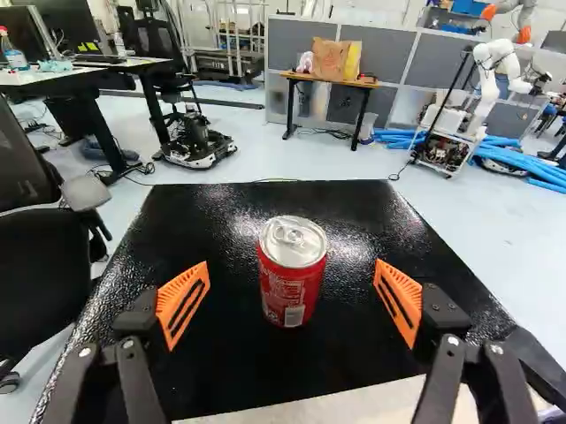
**Next, the distance between the fridge located at (x=230, y=371) and the can located at (x=293, y=292).**
0.3 ft.

**Could you estimate how far the can located at (x=293, y=292) is from the camera?**
0.6 ft.

**distance camera the fridge located at (x=230, y=371)**
0.6 ft.

**Quick one: the spot at pixel (x=232, y=270) or the spot at pixel (x=239, y=67), which is farther out from the camera?**
The spot at pixel (x=239, y=67).

